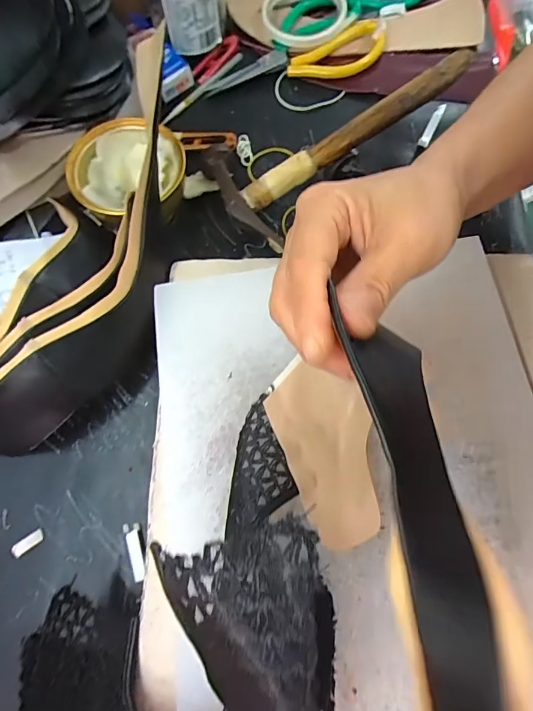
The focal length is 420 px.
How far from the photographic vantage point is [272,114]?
1.433 ft

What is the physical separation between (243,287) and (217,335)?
0.042 metres

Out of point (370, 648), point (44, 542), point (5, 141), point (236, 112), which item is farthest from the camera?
point (236, 112)

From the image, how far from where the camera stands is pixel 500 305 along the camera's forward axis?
1.087 ft

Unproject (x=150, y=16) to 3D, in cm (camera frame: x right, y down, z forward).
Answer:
(-12.3, -36.2, 45.2)

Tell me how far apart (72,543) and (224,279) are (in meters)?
0.231

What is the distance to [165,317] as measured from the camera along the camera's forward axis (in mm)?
326

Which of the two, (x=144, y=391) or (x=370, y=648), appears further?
(x=144, y=391)

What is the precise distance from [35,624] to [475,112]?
0.435 meters

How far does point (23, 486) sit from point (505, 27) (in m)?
0.832

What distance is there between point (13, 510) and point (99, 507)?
0.227 feet

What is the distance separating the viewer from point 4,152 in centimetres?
37.5

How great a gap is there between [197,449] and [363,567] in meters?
0.130

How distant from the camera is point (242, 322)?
1.033 feet

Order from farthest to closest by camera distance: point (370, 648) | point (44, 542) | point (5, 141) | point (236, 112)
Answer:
1. point (236, 112)
2. point (5, 141)
3. point (44, 542)
4. point (370, 648)

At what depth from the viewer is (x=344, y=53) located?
1.489ft

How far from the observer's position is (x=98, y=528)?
32.4 cm

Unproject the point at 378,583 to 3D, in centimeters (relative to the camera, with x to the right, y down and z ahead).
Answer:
(6.9, 13.9, 25.9)

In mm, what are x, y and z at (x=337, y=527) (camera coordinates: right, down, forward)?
(40, 98, 240)

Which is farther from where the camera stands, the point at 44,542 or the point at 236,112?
the point at 236,112

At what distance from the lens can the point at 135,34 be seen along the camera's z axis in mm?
446

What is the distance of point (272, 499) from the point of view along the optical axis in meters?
0.241
